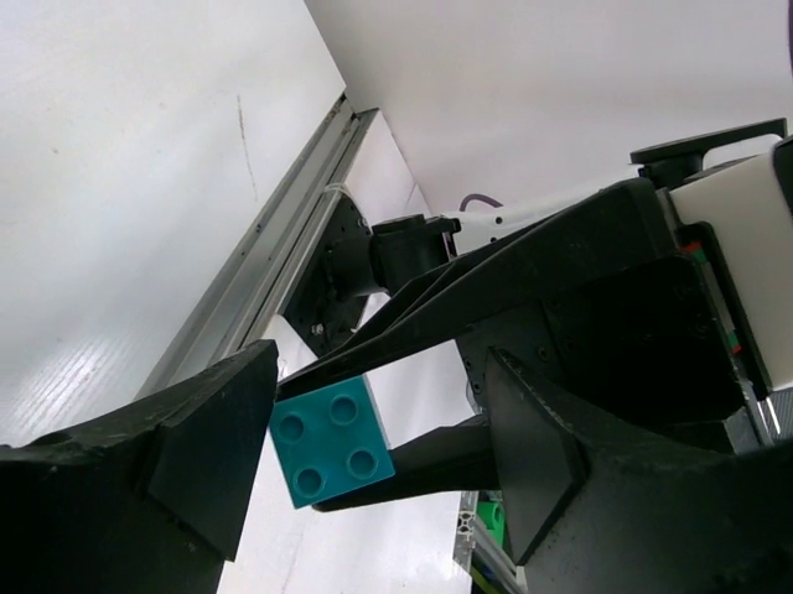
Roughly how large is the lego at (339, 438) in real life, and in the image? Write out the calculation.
Real size ≈ 3.1 cm
Edges: (279, 458), (381, 426)
Apparent size = √((381 − 279)² + (458 − 426)²) = 107 px
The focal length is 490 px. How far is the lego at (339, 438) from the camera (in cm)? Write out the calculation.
Depth = focal length × real size ÷ apparent size = 490 × 3.1 ÷ 107 = 14.2 cm
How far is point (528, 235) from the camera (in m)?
0.13
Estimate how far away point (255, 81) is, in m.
0.48
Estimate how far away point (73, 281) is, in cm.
29.5
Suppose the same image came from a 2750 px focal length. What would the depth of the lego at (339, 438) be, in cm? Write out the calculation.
Depth = focal length × real size ÷ apparent size = 2750 × 3.1 ÷ 107 = 79.7 cm
